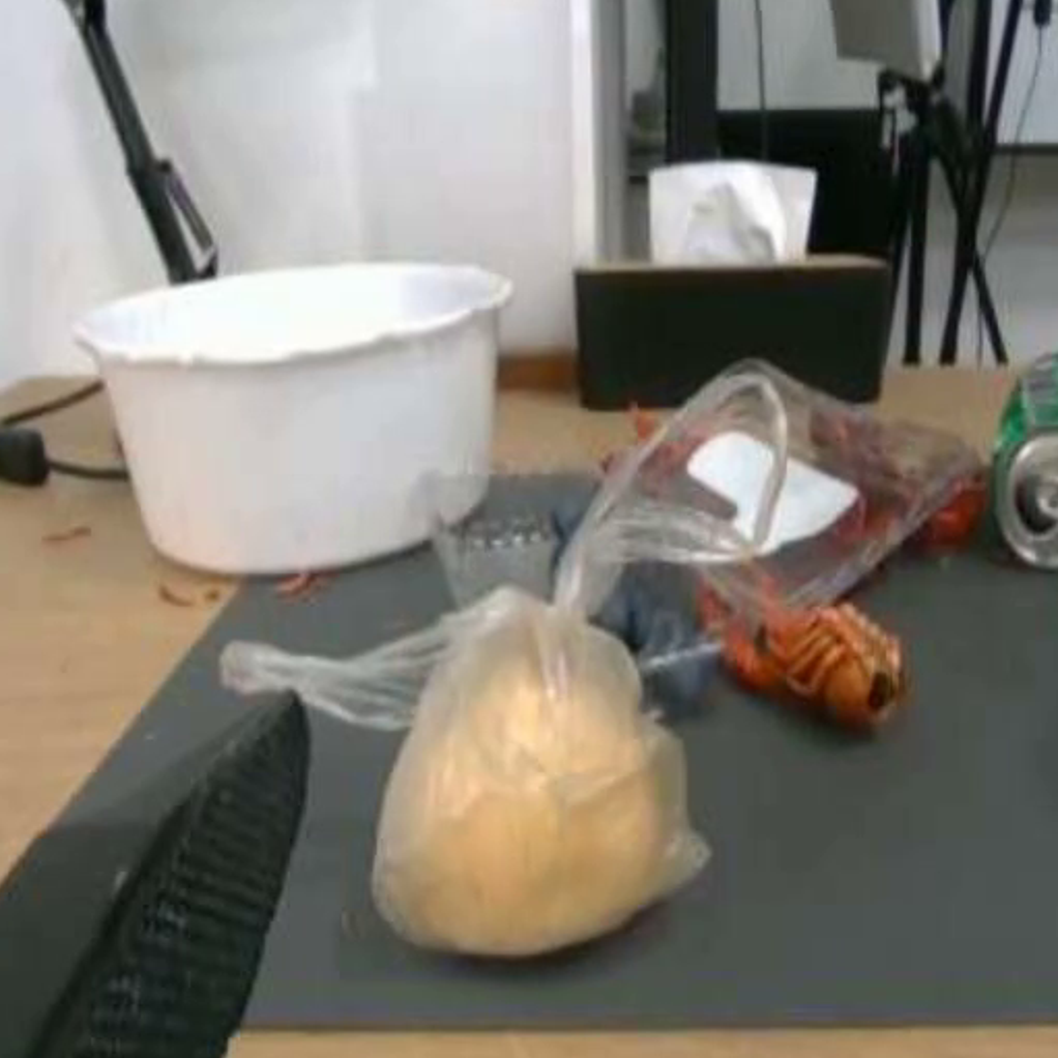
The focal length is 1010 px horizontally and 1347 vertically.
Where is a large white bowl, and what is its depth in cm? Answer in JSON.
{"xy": [288, 400], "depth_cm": 46.8}
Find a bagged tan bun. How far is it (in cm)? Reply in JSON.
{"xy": [531, 831], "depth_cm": 26.4}
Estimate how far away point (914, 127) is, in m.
2.14
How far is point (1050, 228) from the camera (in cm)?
269.4
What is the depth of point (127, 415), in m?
0.49
